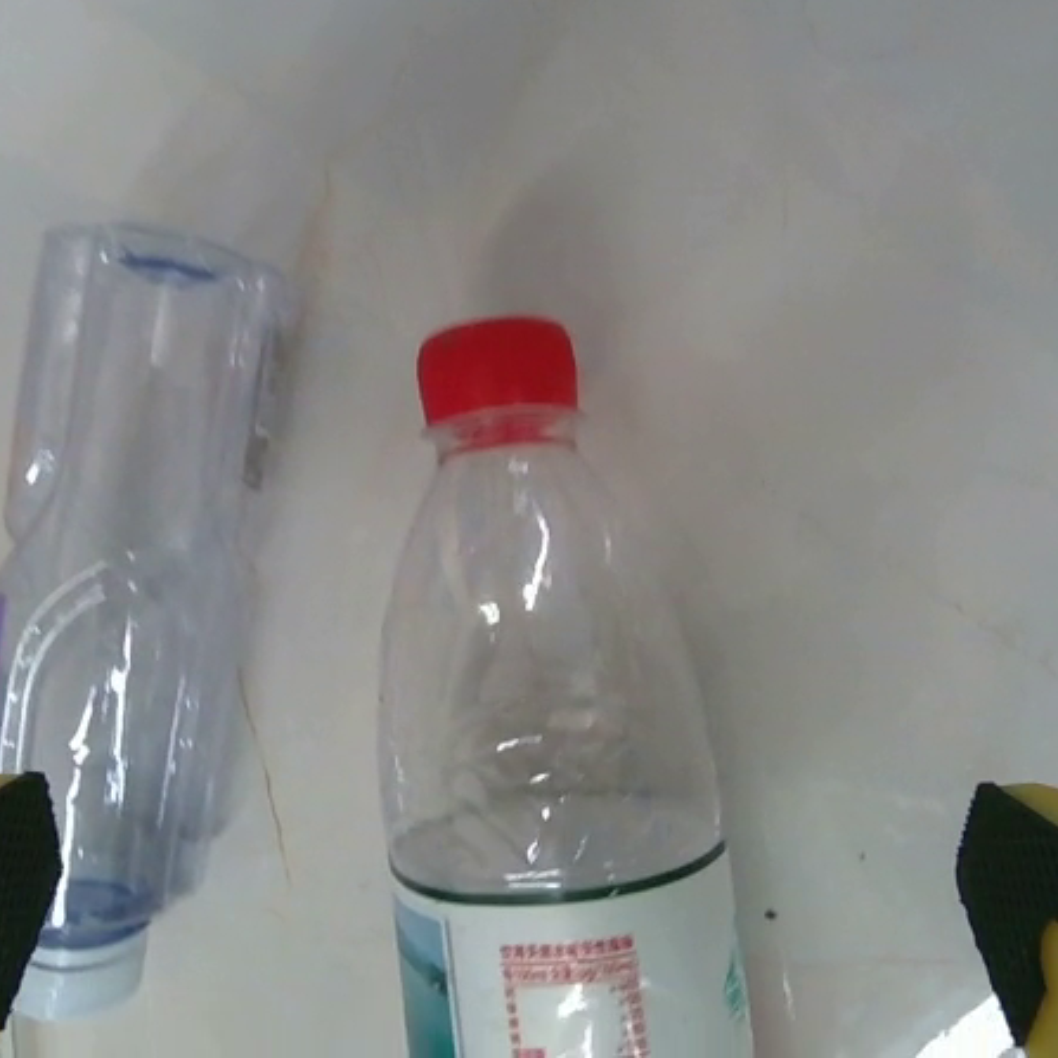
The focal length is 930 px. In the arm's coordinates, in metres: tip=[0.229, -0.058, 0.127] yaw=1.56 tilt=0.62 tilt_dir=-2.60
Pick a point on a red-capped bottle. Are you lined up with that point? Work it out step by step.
Red-capped bottle: pixel (547, 730)
Spot straight below the gripper: (671, 688)
Error right in the picture: about -0.019 m
Error up in the picture: about -0.006 m
Picture right, in the arm's axes = (cos(yaw), sin(yaw)) = (cos(1.56), sin(1.56)) = (0.011, 1.000)
Picture up, in the arm's axes = (-sin(yaw), cos(yaw)) = (-1.000, 0.011)
Move = error right * picture right + error up * picture up = -0.019 * (0.011, 1.000) + (-0.006) * (-1.000, 0.011) = (0.006, -0.019) m
Goal = tip + move = (0.229, -0.058) + (0.006, -0.019) = (0.235, -0.077) m
Length of the move = sqrt(0.006^2 + (-0.019)^2) = 0.01992 m
Lined up (within 0.02 m)? 0.01992 < 0.02, so yes
